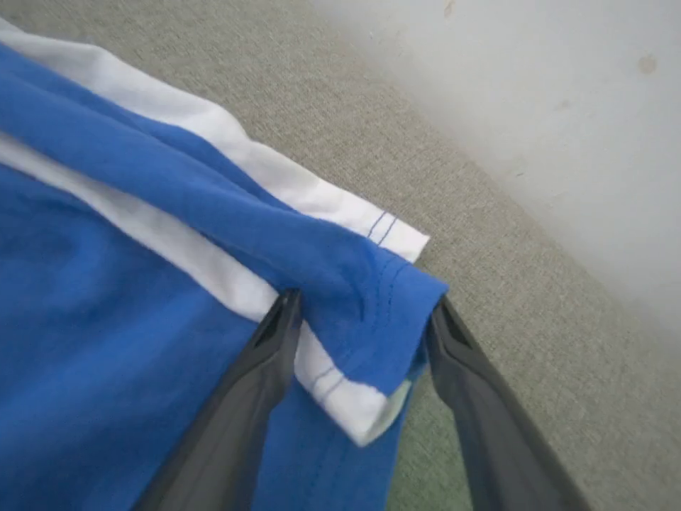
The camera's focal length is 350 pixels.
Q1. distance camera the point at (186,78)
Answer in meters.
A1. 0.167

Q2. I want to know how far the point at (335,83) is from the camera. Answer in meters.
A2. 0.199

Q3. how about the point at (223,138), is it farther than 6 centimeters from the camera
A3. Yes.

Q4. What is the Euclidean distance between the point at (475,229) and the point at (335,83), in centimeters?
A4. 11.3

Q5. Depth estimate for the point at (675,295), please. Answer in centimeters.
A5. 23.8

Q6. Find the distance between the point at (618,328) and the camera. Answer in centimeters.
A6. 17.8

